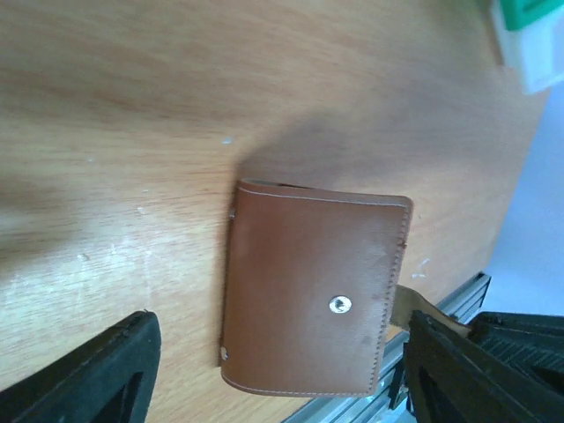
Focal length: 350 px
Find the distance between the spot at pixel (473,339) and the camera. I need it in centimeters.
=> 13.5
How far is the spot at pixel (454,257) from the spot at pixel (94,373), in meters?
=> 0.472
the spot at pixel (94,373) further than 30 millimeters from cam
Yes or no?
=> yes
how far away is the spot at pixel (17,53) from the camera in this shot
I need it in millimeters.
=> 87
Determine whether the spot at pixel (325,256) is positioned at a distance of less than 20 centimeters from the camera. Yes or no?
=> yes
